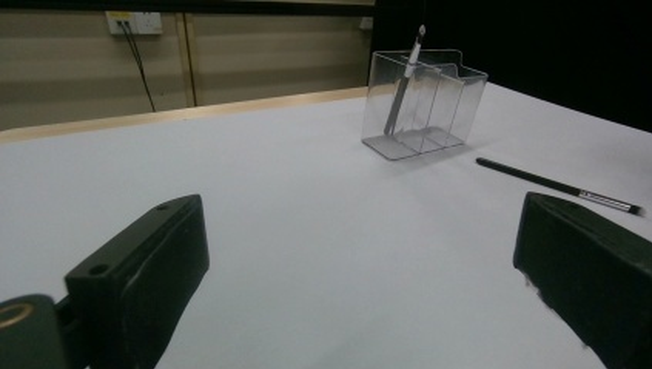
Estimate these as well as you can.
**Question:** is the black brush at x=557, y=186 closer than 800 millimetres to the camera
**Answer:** Yes.

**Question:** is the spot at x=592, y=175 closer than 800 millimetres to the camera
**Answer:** Yes.

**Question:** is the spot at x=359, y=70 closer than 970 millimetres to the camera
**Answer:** No.

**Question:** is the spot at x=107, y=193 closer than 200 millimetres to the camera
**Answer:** No.

